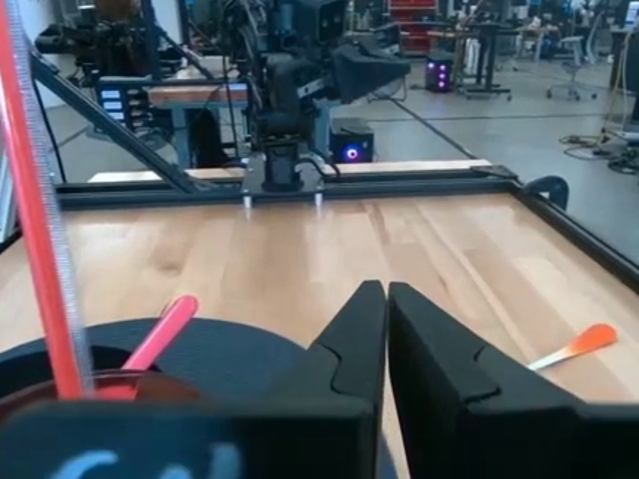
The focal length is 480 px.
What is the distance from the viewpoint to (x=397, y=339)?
92 millimetres

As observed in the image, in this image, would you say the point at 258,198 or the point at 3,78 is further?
the point at 258,198

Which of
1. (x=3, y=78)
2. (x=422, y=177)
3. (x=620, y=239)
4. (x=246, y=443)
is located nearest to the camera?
(x=246, y=443)

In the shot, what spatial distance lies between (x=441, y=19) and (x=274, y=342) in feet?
16.54

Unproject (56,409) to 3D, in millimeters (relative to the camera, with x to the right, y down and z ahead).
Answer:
(-19, 12, 34)

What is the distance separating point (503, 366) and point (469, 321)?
16.10 inches

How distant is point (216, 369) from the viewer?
0.37 metres

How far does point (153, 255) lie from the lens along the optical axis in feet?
1.91

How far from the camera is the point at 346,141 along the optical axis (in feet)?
9.73

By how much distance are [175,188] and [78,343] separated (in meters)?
0.67

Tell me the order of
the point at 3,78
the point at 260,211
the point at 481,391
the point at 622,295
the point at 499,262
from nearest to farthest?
1. the point at 481,391
2. the point at 3,78
3. the point at 622,295
4. the point at 499,262
5. the point at 260,211

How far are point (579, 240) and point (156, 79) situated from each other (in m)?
1.98

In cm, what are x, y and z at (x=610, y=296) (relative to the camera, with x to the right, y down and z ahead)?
(30.9, 6.1, 48.6)

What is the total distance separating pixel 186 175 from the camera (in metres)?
0.76

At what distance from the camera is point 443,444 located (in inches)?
2.70

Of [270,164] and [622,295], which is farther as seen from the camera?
[270,164]

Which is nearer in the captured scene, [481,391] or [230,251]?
[481,391]

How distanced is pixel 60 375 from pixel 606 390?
1.267 ft

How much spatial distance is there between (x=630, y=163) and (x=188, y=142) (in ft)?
10.92

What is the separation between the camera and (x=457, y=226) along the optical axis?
65.8cm

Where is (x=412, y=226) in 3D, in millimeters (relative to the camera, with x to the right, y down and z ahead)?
(131, -19, 660)

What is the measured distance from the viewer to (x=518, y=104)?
4907 mm

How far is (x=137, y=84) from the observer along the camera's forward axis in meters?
2.11
